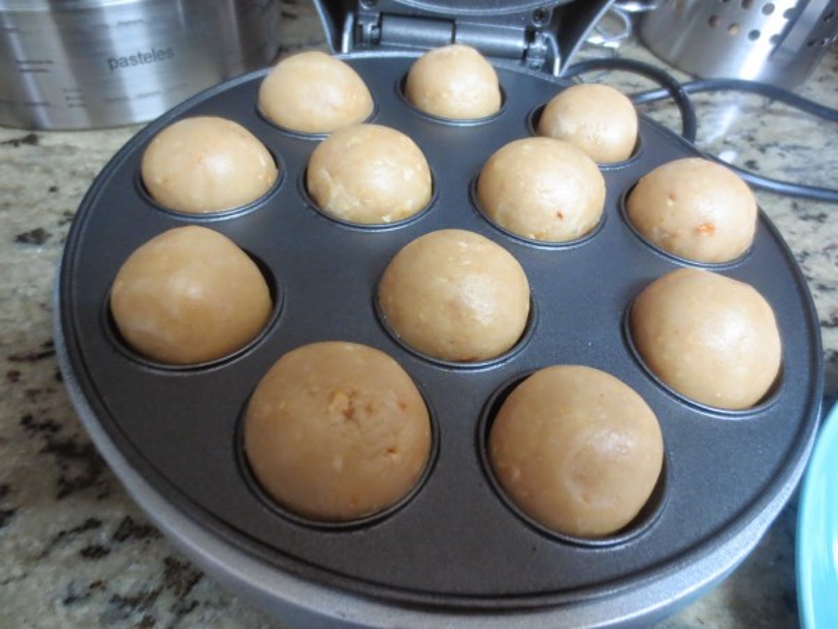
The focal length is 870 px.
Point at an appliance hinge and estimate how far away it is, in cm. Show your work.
Location: (451, 32)
Edge pixels: (345, 27), (555, 46)
Size in pixels = √((555 − 345)² + (46 − 27)²) = 211 px
Real size ≈ 7.8 cm
Depth = focal length × real size / size in pixels = 870 × 7.8 / 211 = 32.2 cm
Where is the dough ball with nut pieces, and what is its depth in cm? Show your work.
Location: (337, 432)
Edge pixels: (245, 417), (430, 447)
Size in pixels = √((430 − 245)² + (447 − 417)²) = 187 px
Real size ≈ 4.3 cm
Depth = focal length × real size / size in pixels = 870 × 4.3 / 187 = 20.0 cm
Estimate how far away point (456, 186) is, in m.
0.268
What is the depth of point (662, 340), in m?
0.226
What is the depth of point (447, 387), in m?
0.219
